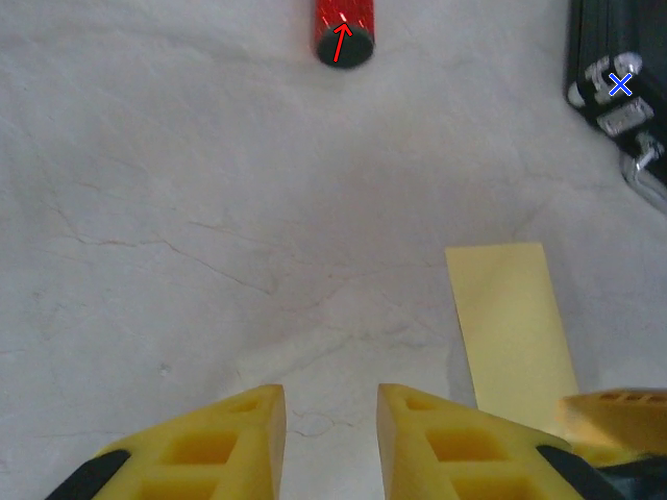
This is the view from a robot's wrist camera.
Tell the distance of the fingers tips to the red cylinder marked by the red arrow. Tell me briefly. Roughly 233 millimeters.
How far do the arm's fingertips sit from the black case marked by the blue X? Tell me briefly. Estimated at 438 millimeters.
